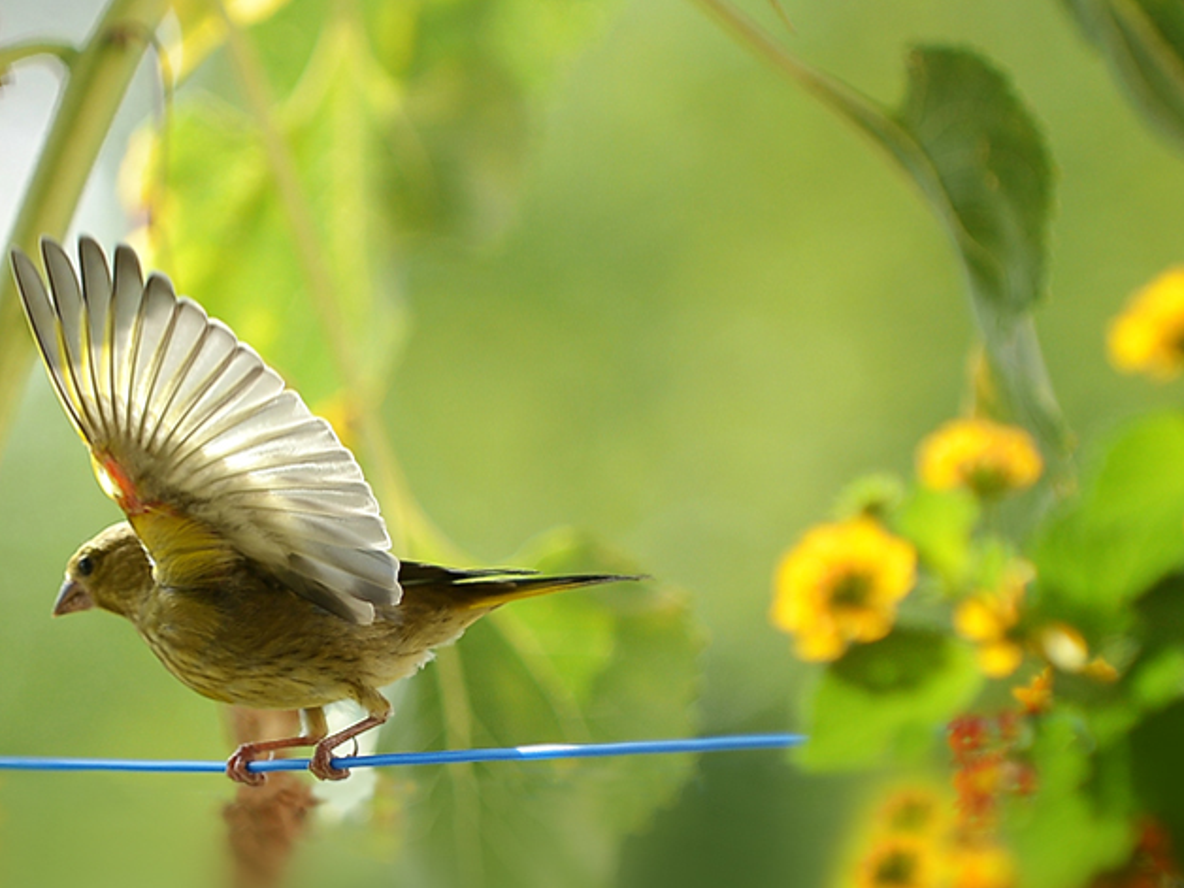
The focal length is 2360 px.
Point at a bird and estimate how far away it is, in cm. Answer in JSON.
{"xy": [236, 513], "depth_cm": 54.5}
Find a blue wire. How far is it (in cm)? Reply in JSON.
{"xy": [347, 762], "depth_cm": 57.5}
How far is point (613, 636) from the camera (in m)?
0.824
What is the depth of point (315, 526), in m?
0.538
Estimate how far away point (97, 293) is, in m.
0.522
